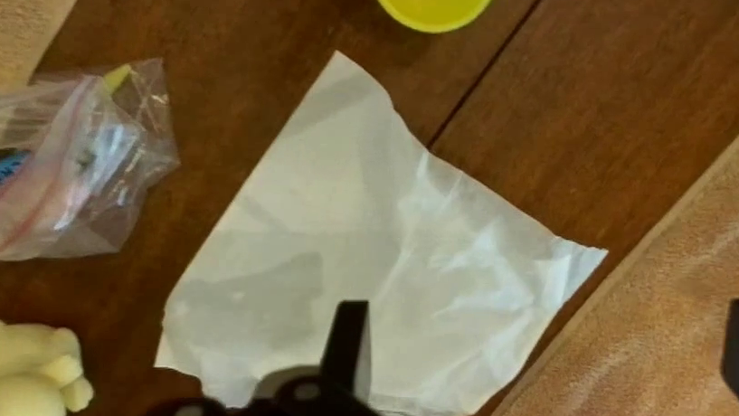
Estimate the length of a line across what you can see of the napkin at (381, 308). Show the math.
Actual size ≈ 19.5 cm
Edges: (234, 199), (496, 394)
Apparent size = sqrt((496 - 234)^2 + (394 - 199)^2) = 327 px
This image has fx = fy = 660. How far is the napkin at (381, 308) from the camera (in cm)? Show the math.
Depth = focal length * actual size / apparent size = 660 * 19.5 / 327 = 39.4 cm
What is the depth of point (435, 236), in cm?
36.8
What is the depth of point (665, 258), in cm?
40.9
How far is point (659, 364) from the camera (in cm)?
43.7
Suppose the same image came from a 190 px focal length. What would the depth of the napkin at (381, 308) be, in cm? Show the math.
Depth = focal length * actual size / apparent size = 190 * 19.5 / 327 = 11.3 cm
